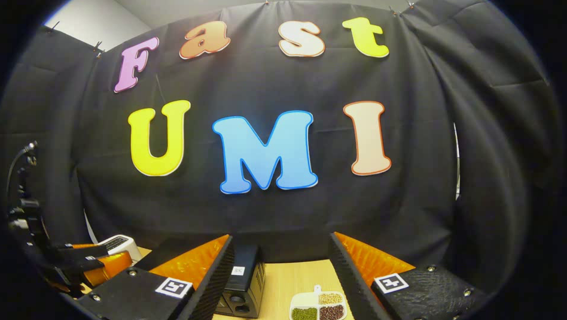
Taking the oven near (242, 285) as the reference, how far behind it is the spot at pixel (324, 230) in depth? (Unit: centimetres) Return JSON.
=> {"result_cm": 30.6}
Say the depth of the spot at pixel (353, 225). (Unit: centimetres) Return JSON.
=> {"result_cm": 63.5}
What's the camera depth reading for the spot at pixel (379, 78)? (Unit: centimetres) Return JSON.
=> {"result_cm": 61.2}
